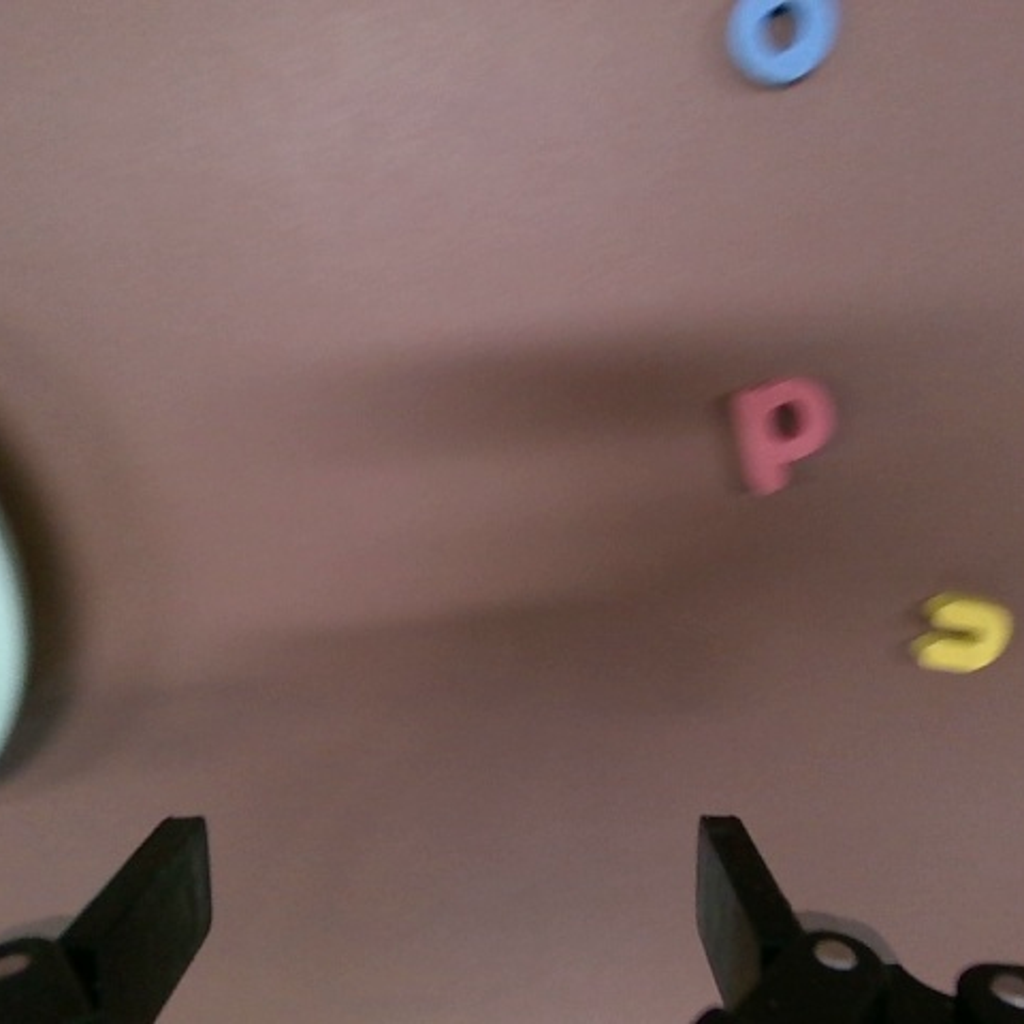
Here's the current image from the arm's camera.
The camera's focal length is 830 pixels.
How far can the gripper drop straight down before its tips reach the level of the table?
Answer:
Around 11.3 cm.
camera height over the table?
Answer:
Around 24.8 cm.
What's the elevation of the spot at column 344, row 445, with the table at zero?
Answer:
Around 0.0 cm.
